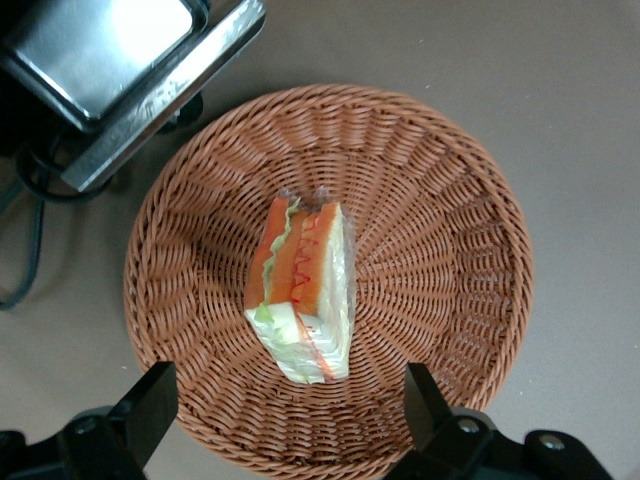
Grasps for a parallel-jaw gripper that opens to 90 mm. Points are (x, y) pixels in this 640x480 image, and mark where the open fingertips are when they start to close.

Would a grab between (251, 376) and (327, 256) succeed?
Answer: No

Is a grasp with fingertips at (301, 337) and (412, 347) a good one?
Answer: No

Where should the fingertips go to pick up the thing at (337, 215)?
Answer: [[229, 317], [351, 330]]

